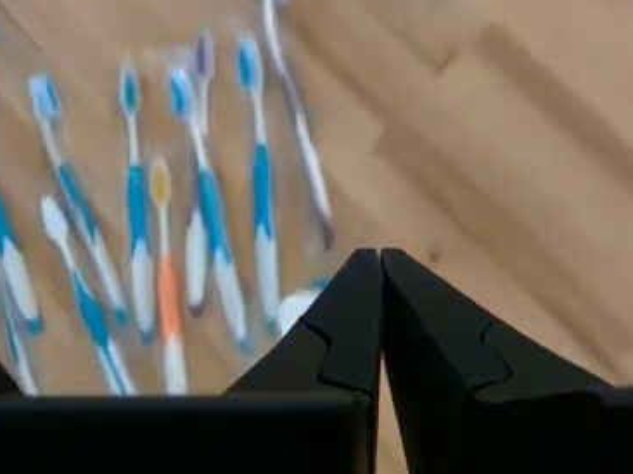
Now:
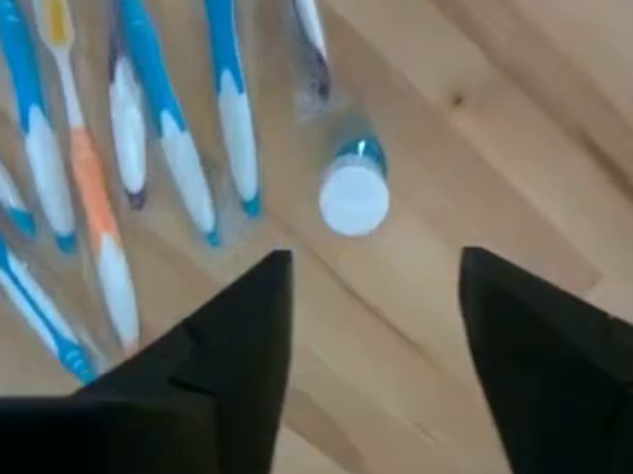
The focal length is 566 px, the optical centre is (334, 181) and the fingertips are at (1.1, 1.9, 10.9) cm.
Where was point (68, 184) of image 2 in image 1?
[154, 295]
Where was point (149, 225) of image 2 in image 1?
[203, 330]
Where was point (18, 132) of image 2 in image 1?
[128, 256]
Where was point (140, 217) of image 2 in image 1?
[198, 323]
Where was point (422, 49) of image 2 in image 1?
[405, 217]
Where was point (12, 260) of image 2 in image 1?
[111, 345]
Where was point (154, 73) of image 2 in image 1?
[213, 222]
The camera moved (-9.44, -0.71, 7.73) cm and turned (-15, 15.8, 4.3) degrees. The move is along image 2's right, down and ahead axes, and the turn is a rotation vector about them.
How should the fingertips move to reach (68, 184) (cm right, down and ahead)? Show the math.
Same point in image 1: (154, 295)
Lens distortion: small
Without the rotation = (154, 295) rotated by (15, -15.8, -4.3) degrees = (-29, 171)
Disparity in x = -29 - 68 = -97 px
Pixels from centre = -29 - 334 = -363 px
Depth = (focal length * move right - pixels from centre * move ahead) / disparity = (566 * (-9.44) - (-363) * 7.73) / (-97) = (-5343.04 - (-2805.99)) / (-97) = -2537.05 / (-97) = 26.2 cm
Right of the camera = (x - centre x) * depth / focal length = (68 - 334) * 26.2 / 566 = -12.3 cm
Down from the camera = (y - centre y) * depth / focal length = (184 - 181) * 26.2 / 566 = 0.1 cm
Offset = (right, down, depth) - fingertips = (-12.3, 0.1, 26.2) - (1.1, 1.9, 10.9) = (-13.4, -1.8, 15.3) cm
Between the fingers? no
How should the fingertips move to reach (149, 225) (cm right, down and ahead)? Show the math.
Same point in image 1: (203, 330)
Lens distortion: small
Without the rotation = (203, 330) rotated by (15, -15.8, -4.3) degrees = (38, 201)
Disparity in x = 38 - 149 = -111 px
Pixels from centre = 38 - 334 = -296 px
Depth = (focal length * move right - pixels from centre * move ahead) / disparity = (566 * (-9.44) - (-296) * 7.73) / (-111) = (-5343.04 - (-2288.08)) / (-111) = -3054.96 / (-111) = 27.5 cm
Right of the camera = (x - centre x) * depth / focal length = (149 - 334) * 27.5 / 566 = -9.0 cm
Down from the camera = (y - centre y) * depth / focal length = (225 - 181) * 27.5 / 566 = 2.1 cm
Offset = (right, down, depth) - fingertips = (-9.0, 2.1, 27.5) - (1.1, 1.9, 10.9) = (-10.1, 0.2, 16.6) cm
Between the fingers? no
